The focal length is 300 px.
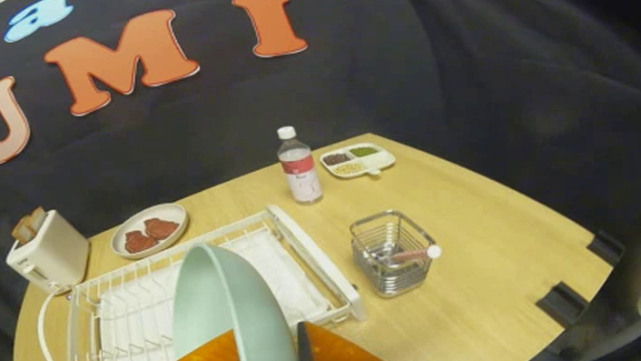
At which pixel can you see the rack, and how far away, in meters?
[133,311], 0.371 meters

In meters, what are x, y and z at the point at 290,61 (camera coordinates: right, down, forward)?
(-0.068, -0.391, 0.787)

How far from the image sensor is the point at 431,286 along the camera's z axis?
1.147 feet

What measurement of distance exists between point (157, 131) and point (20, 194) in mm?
503

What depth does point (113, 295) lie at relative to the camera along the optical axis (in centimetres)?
40.1

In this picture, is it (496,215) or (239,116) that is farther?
(239,116)

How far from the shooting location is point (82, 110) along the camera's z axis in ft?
1.90

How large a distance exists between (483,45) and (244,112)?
788 millimetres

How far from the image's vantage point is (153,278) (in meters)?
0.43

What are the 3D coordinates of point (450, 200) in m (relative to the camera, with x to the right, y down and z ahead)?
(0.243, 0.034, 0.517)

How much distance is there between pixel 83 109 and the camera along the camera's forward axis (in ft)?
1.90

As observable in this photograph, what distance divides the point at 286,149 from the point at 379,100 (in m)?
0.56

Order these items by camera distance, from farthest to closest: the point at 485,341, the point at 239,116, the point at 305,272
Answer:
the point at 239,116, the point at 305,272, the point at 485,341

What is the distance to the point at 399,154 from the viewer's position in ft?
2.37

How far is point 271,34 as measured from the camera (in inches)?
28.71

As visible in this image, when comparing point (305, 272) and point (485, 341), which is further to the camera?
point (305, 272)

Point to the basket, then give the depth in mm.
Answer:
(389,246), 404 mm

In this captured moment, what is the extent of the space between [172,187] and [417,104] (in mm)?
867

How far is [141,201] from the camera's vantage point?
76.3 centimetres
